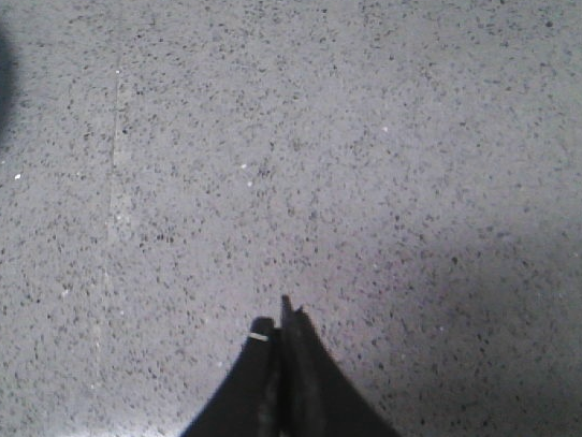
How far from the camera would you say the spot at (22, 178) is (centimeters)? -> 29.2 cm.
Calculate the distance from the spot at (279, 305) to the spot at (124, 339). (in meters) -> 0.079 m.
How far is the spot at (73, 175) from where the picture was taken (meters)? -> 0.290 m.
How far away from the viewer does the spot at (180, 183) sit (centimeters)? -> 28.2 cm.
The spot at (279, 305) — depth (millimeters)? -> 258 mm.
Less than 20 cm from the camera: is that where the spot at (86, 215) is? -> No.
